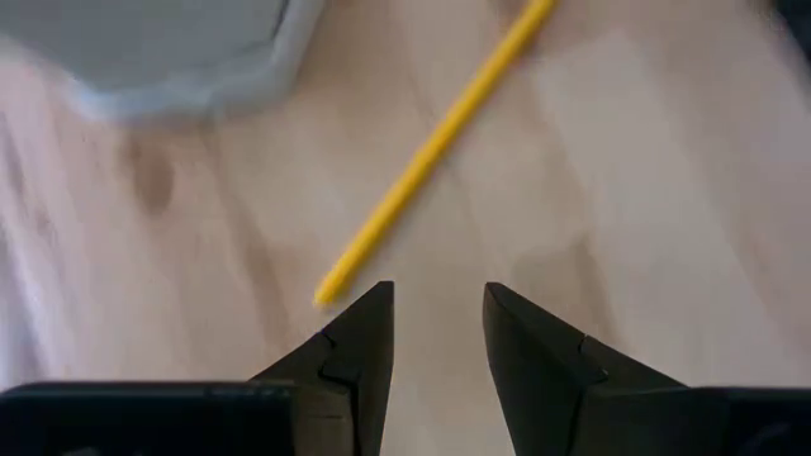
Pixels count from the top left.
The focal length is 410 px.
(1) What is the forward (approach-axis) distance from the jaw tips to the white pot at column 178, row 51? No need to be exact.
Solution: 0.04 m.
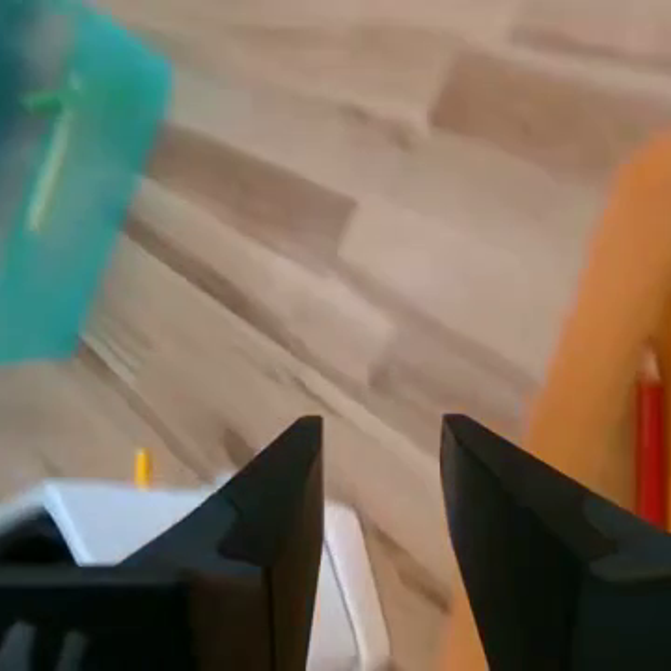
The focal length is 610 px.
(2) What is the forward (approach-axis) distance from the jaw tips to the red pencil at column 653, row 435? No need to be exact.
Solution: 0.09 m.
